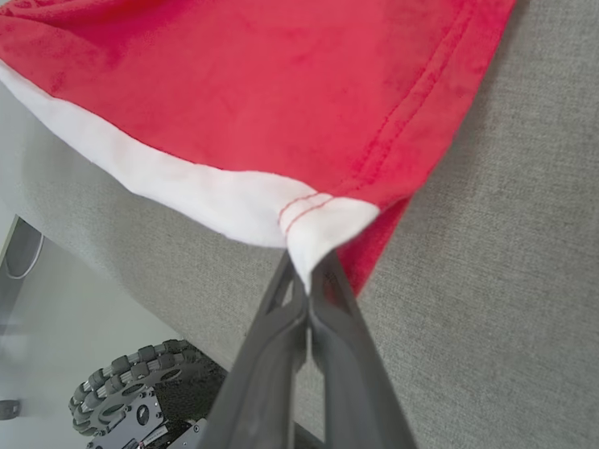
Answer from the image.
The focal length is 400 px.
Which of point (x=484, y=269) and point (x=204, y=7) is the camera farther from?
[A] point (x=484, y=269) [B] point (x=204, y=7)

[B] point (x=204, y=7)

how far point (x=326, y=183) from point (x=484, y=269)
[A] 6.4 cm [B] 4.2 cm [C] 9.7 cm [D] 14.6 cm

[A] 6.4 cm

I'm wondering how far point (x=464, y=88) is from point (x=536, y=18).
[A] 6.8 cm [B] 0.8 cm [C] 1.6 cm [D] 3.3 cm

[D] 3.3 cm

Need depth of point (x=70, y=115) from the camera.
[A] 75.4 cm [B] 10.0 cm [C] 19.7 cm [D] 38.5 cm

[C] 19.7 cm

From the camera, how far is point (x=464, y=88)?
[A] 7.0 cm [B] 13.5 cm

[B] 13.5 cm

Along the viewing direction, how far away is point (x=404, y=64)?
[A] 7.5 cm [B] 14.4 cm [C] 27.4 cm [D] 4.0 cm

[B] 14.4 cm

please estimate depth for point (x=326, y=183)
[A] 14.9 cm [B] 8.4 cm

[A] 14.9 cm

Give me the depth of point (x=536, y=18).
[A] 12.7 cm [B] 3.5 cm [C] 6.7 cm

[A] 12.7 cm

